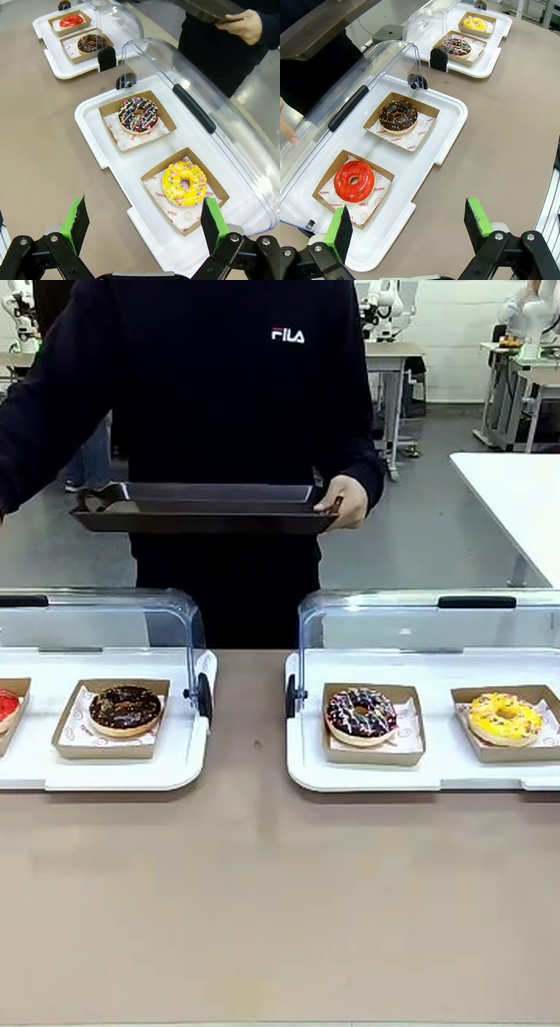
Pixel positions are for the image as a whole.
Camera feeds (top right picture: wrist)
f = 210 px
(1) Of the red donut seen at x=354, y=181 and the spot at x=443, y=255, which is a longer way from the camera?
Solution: red donut seen at x=354, y=181
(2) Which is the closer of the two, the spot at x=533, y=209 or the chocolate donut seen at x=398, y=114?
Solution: spot at x=533, y=209
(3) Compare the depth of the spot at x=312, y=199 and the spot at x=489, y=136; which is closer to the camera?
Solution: spot at x=312, y=199
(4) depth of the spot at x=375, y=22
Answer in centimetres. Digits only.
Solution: 246.6
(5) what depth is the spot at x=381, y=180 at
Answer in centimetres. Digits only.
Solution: 44.6
